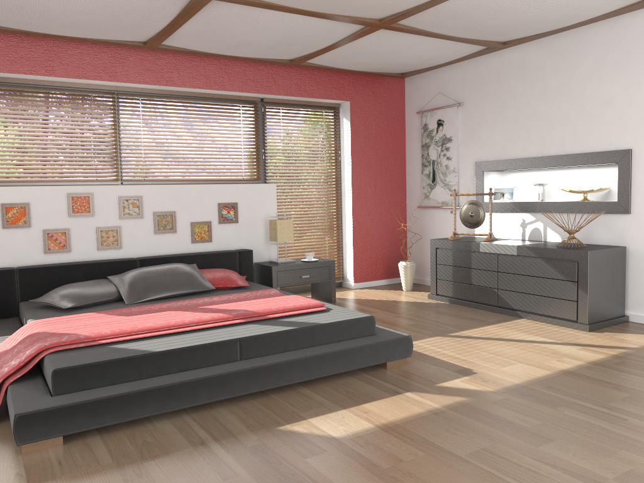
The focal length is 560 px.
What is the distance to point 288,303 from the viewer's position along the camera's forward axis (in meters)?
3.69

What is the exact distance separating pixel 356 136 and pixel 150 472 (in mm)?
4698

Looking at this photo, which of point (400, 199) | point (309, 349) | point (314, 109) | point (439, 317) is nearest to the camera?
point (309, 349)

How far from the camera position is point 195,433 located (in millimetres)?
2543

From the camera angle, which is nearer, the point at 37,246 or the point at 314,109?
the point at 37,246

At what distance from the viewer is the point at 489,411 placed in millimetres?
2711

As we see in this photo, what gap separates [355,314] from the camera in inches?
139

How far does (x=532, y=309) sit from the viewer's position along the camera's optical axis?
15.1 feet

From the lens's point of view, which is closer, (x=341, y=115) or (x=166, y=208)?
(x=166, y=208)

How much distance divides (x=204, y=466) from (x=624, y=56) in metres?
4.28

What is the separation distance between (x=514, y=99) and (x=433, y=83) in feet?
3.74

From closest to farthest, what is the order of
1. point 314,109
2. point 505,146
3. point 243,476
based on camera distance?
point 243,476 < point 505,146 < point 314,109

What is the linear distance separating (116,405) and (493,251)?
346 cm

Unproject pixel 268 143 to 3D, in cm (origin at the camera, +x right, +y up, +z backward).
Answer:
(-56, 104, -587)

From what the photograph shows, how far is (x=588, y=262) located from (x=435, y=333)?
1.25 metres

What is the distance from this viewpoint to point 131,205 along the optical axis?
490 cm

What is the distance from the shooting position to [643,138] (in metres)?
4.30

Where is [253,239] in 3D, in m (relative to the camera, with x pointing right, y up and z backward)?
(-0.68, 0.02, -5.54)

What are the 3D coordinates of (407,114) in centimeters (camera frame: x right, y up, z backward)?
(101, 150, -659)

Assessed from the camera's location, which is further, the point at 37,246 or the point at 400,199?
the point at 400,199

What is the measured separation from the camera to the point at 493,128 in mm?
5521

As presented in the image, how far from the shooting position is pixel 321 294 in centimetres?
571

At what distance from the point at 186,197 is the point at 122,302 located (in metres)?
1.33
